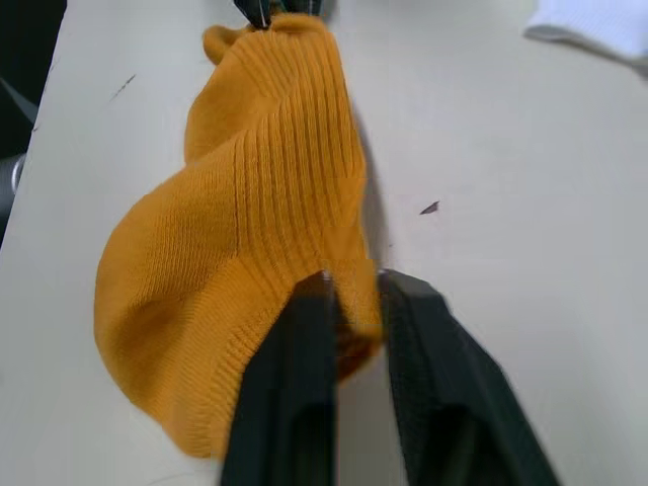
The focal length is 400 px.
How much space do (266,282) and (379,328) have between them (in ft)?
0.11

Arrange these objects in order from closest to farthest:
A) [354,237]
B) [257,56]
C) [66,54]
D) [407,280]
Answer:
[407,280] → [354,237] → [257,56] → [66,54]

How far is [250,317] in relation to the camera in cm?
10.3

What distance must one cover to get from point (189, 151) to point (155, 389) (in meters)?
0.08

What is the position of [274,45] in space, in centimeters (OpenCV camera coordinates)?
(-1.8, -7.4, 14.7)

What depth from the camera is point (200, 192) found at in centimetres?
11.3

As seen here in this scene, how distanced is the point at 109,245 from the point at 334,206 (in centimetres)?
6.9

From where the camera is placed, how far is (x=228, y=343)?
10.0 centimetres

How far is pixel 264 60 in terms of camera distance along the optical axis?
0.14 meters

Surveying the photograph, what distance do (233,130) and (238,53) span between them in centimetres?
3.1

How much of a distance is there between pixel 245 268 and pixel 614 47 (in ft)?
0.54

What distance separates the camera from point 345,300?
0.09m

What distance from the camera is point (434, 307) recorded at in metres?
0.07

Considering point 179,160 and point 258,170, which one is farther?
point 179,160

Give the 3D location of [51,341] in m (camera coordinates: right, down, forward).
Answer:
(-0.090, 0.033, 0.130)

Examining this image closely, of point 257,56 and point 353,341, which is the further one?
point 257,56

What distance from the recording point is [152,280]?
0.354 feet

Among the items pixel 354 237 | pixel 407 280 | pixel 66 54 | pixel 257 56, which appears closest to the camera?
pixel 407 280

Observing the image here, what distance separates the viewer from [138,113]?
0.573 ft

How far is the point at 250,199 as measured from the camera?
0.11 metres

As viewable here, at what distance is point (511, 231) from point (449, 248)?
0.070 feet

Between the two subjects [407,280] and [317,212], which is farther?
[317,212]

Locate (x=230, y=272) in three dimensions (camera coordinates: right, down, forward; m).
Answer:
(-0.026, 0.009, 0.111)
